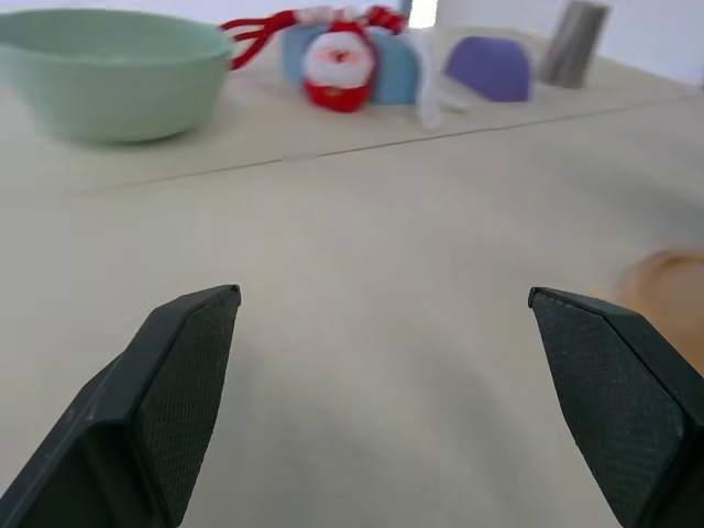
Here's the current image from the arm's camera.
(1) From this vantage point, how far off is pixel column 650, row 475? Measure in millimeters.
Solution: 61 mm
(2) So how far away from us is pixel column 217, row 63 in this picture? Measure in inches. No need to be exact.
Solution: 10 in
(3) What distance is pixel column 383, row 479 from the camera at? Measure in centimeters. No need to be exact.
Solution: 12 cm
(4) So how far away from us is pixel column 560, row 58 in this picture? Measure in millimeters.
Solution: 517 mm
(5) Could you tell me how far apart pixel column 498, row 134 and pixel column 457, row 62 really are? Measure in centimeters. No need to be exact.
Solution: 17 cm
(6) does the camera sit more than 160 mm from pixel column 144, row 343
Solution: no
